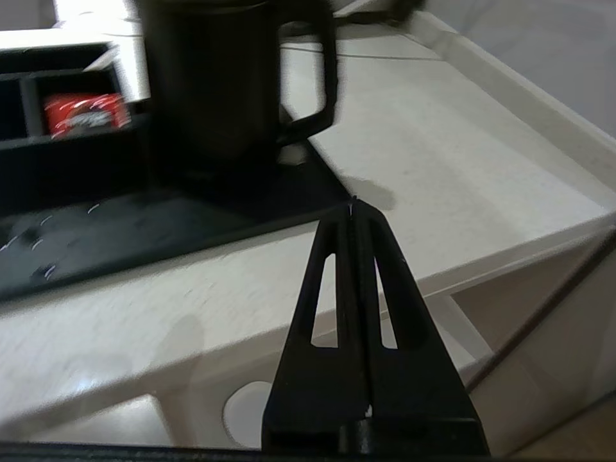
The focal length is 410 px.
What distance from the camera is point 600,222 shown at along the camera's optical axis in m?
0.462

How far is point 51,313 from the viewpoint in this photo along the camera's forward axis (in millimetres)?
308

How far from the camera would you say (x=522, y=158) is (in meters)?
0.525

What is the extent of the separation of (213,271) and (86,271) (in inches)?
3.85

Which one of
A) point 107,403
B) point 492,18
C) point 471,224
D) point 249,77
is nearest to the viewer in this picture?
point 107,403

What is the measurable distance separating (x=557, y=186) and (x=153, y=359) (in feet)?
1.582

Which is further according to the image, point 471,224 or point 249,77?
point 471,224

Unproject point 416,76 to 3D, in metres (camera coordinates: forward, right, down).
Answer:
(0.647, 0.172, -0.244)

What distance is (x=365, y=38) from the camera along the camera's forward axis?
714mm

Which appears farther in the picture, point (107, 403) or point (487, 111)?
point (487, 111)

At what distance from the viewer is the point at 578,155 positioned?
0.544 metres

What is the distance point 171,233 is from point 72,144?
0.363ft

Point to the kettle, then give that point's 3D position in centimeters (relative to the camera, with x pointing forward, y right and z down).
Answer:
[226,77], at (33.1, -6.4, -12.2)

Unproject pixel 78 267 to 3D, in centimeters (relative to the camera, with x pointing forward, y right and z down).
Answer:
(33.3, -18.2, 2.9)

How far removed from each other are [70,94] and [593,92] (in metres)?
0.622

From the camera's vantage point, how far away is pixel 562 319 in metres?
0.602

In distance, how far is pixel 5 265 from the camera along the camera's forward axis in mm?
328

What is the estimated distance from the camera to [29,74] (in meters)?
0.377
